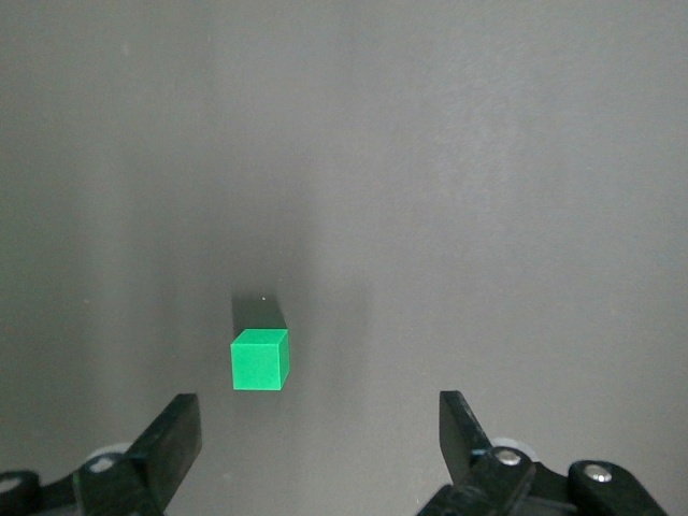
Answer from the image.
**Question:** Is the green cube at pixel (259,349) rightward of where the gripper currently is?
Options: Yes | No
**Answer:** No

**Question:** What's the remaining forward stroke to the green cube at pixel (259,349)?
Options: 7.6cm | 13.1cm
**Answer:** 13.1cm

